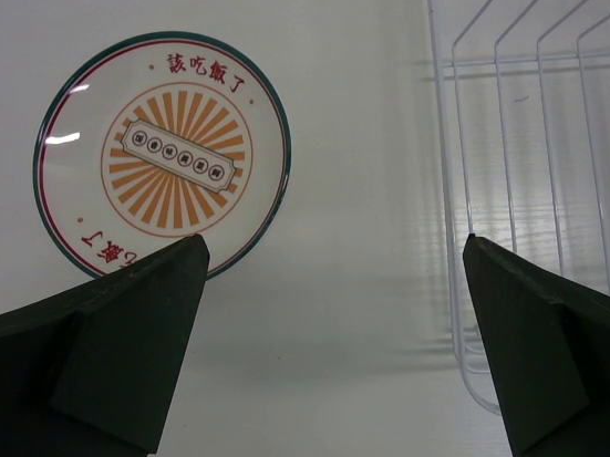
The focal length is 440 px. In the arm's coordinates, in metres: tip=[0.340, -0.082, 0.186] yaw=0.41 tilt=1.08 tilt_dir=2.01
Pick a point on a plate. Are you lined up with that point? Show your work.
Plate: at (163, 143)
Where the gripper would land if lowered vertically: (355, 267)
Gap right in the picture ~ -0.151 m
Gap up in the picture ~ 0.098 m
Picture right, in the arm's axes = (cos(yaw), sin(yaw)) = (cos(0.41), sin(0.41)) = (0.917, 0.399)
Picture up, in the arm's axes = (-sin(yaw), cos(yaw)) = (-0.399, 0.917)
Move = gap right * picture right + gap up * picture up = -0.151 * (0.917, 0.399) + 0.098 * (-0.399, 0.917) = (-0.178, 0.030) m
New position = tip + move = (0.340, -0.082) + (-0.178, 0.030) = (0.162, -0.052) m
Length of the move = sqrt((-0.178)**2 + 0.030**2) = 0.181 m
Lined up (within 0.02 m)? 0.181 >= 0.02, so no
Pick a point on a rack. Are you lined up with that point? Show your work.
Rack: at (568, 81)
Where the gripper would land if lowered vertically: (355, 267)
Gap right in the picture ~ 0.168 m
Gap up in the picture ~ 0.140 m
Picture right, in the arm's axes = (cos(yaw), sin(yaw)) = (cos(0.41), sin(0.41)) = (0.917, 0.399)
Picture up, in the arm's axes = (-sin(yaw), cos(yaw)) = (-0.399, 0.917)
Move = gap right * picture right + gap up * picture up = 0.168 * (0.917, 0.399) + 0.140 * (-0.399, 0.917) = (0.098, 0.195) m
New position = tip + move = (0.340, -0.082) + (0.098, 0.195) = (0.438, 0.113) m
Length of the move = sqrt(0.098**2 + 0.195**2) = 0.218 m
Lined up (within 0.02 m)? 0.218 >= 0.02, so no
